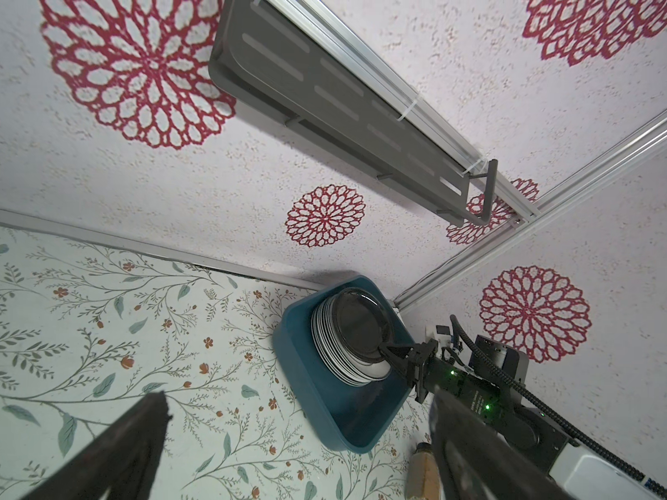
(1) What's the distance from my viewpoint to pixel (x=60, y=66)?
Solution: About 271 millimeters
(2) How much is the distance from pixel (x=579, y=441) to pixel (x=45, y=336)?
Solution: About 671 millimeters
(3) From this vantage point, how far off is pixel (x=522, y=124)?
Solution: About 540 millimeters
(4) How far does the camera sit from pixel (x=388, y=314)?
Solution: About 711 millimeters
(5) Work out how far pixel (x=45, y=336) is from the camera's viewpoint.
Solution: About 300 millimeters
